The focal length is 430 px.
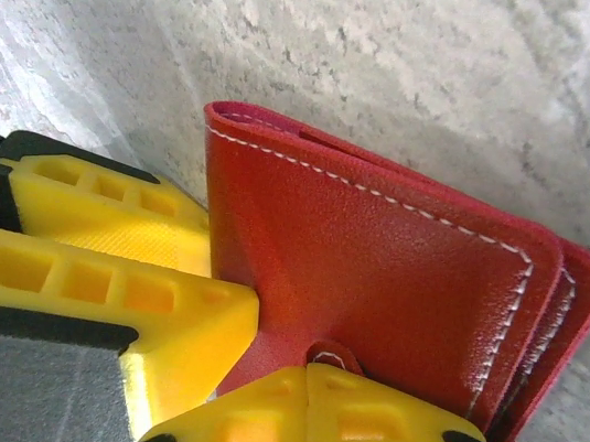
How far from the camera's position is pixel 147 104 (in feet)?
0.422

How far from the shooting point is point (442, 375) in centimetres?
7.3

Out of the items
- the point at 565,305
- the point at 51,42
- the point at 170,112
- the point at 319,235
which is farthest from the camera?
the point at 51,42

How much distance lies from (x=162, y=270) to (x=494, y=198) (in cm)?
6.9

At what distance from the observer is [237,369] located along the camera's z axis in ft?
0.411

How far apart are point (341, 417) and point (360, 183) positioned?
3.8 centimetres

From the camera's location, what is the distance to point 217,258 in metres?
0.109

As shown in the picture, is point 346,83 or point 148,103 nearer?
point 346,83

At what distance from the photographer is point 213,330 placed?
0.091 metres

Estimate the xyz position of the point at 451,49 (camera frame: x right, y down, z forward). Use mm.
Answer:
(23, -26, 63)

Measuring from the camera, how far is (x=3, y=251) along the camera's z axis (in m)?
0.081

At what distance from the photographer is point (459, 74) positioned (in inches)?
2.51

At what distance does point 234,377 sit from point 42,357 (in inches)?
2.63

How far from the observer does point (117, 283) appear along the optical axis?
87 millimetres

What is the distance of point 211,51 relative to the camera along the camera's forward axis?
100 mm

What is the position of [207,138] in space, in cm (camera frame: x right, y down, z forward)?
(-1.8, -1.8, 9.2)

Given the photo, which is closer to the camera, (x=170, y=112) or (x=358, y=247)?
(x=358, y=247)

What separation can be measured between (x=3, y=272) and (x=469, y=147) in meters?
0.086

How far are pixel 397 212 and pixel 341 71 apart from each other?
0.029 meters

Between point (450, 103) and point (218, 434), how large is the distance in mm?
64

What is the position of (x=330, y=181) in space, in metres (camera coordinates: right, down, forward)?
(0.006, -0.007, 0.075)

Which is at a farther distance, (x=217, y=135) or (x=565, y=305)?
(x=217, y=135)

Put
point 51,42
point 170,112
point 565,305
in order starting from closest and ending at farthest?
point 565,305 < point 170,112 < point 51,42
